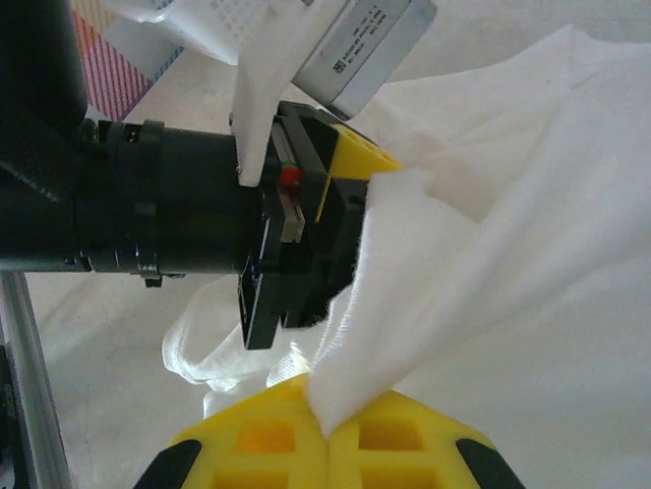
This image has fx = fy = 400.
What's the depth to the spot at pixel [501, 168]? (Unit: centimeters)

22.6cm.

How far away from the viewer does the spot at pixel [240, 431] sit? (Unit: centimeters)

6.9cm.

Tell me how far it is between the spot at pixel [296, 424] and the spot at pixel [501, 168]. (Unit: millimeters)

204mm.

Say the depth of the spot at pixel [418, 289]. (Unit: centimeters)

9.2cm.

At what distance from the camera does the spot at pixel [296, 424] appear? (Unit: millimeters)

70mm.

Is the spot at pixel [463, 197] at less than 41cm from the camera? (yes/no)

Yes.

